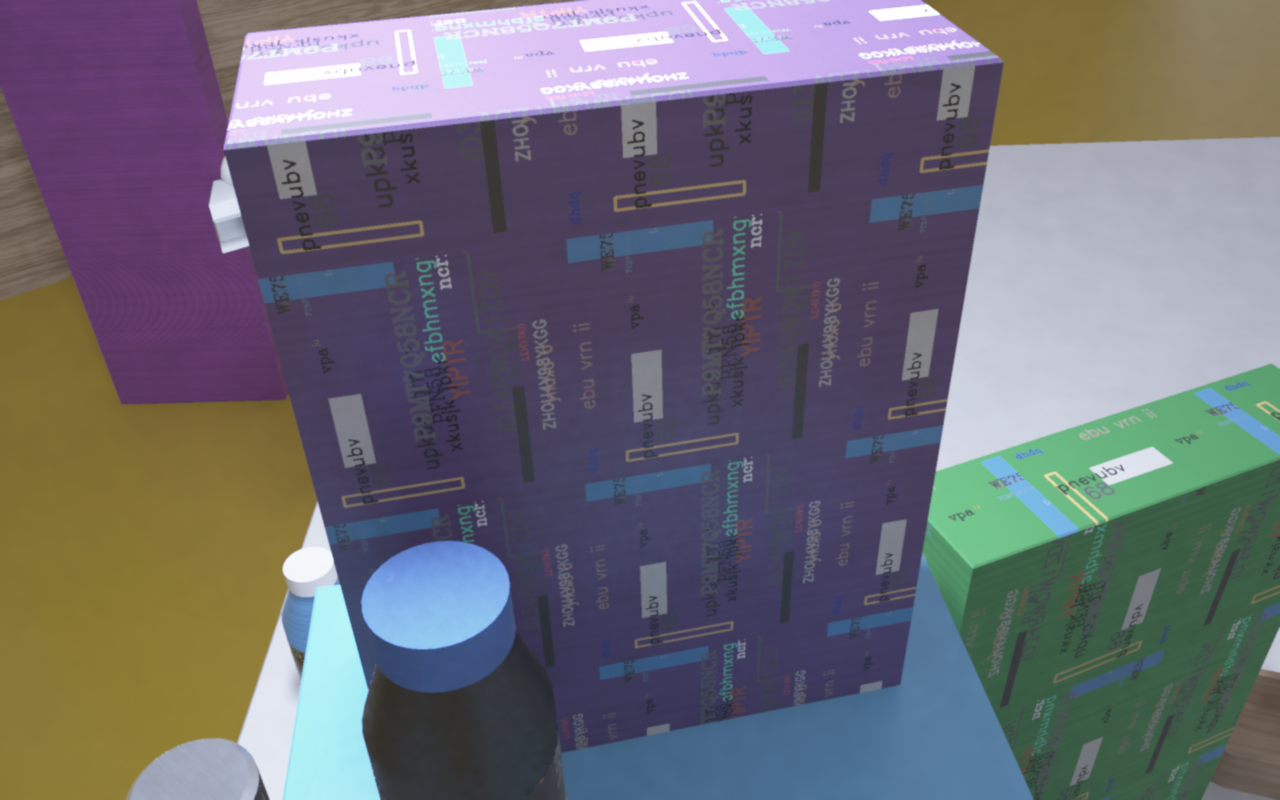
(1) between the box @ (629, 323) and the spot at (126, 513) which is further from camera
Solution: The spot at (126, 513).
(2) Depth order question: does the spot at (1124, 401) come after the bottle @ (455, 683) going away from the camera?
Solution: Yep.
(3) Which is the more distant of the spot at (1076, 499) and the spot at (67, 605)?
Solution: The spot at (67, 605).
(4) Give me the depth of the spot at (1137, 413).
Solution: About 0.519 m.
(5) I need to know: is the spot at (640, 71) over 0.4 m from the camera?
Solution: Nope.
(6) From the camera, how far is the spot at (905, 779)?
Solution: About 0.329 m.
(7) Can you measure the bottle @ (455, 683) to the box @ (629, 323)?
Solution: About 0.086 m.
